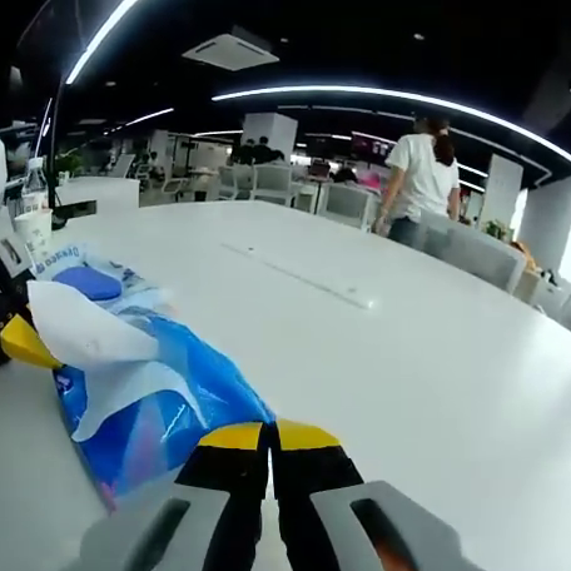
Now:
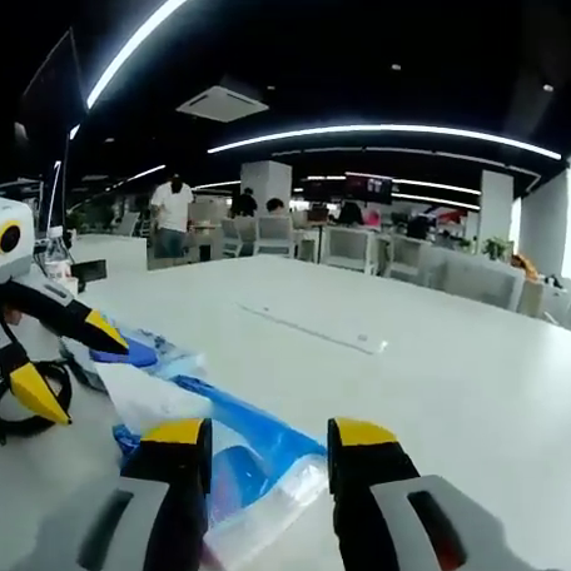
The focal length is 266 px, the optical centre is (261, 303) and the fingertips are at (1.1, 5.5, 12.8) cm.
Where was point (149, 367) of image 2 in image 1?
[110, 300]
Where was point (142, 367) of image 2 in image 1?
[100, 300]
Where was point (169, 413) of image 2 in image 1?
[100, 351]
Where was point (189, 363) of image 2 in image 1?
[153, 297]
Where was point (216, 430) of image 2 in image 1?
[152, 371]
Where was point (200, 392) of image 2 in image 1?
[151, 331]
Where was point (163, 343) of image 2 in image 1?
[131, 276]
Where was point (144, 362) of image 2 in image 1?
[107, 295]
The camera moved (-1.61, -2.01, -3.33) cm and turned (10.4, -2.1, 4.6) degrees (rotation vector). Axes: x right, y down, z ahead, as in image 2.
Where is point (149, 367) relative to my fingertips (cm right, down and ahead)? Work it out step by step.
Match in image 1: (110, 300)
Lens distortion: too large to triangulate
Estimated depth: about 28.3 cm
Right of the camera: about -13.0 cm
Down from the camera: about 7.5 cm
Offset = (right, down, depth) - fingertips = (-13.0, 7.5, 28.3) - (1.1, 5.5, 12.8) = (-14.1, 2.0, 15.5) cm
Between the fingers? no
